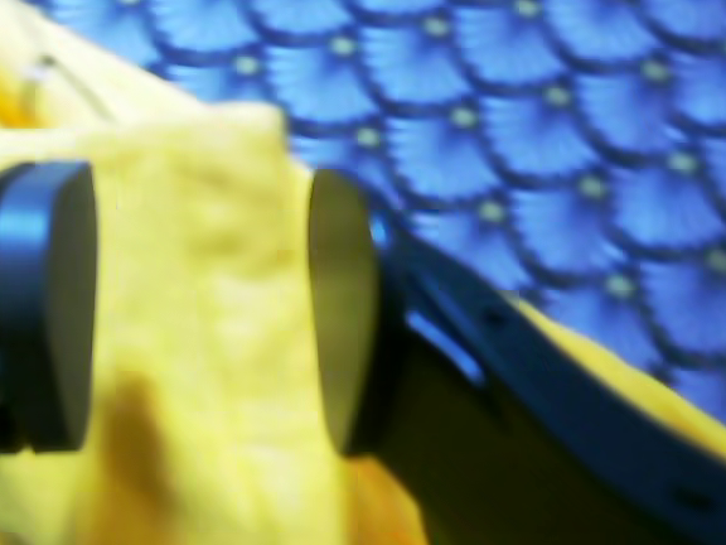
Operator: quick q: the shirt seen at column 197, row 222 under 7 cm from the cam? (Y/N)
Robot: N
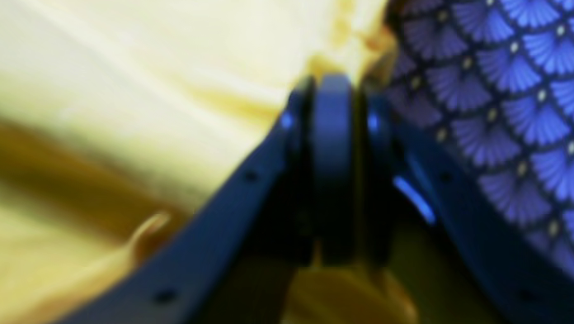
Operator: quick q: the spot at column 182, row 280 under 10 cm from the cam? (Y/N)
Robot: Y
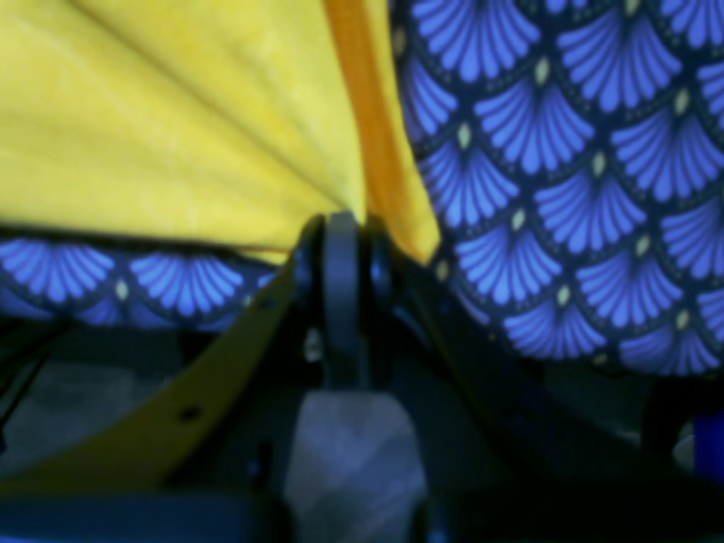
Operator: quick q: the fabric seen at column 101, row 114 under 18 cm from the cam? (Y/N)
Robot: Y
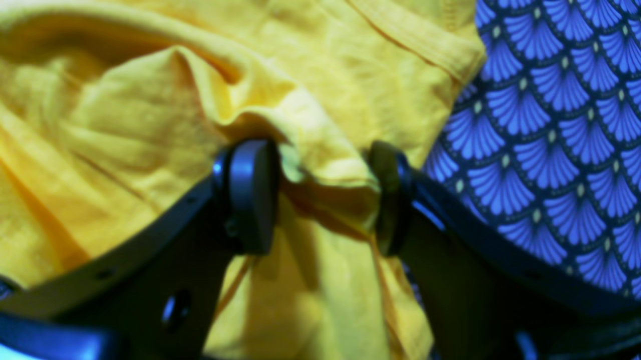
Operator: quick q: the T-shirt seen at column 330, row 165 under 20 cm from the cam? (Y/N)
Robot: Y
